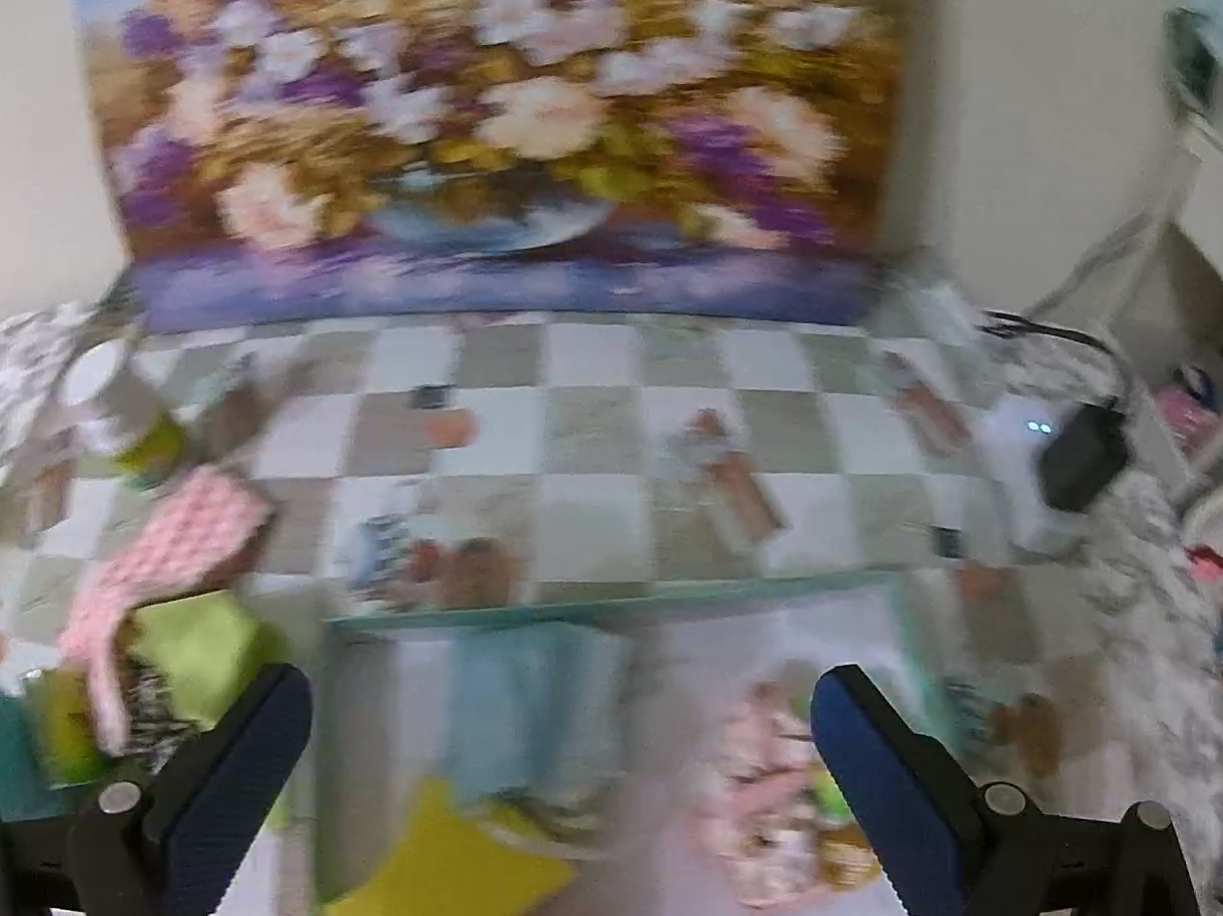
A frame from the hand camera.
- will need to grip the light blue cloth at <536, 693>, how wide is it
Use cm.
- Approx. 7.5 centimeters
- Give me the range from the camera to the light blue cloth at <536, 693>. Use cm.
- Approx. 25.3 centimeters
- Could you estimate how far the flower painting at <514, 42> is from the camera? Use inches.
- Approx. 12.0 inches
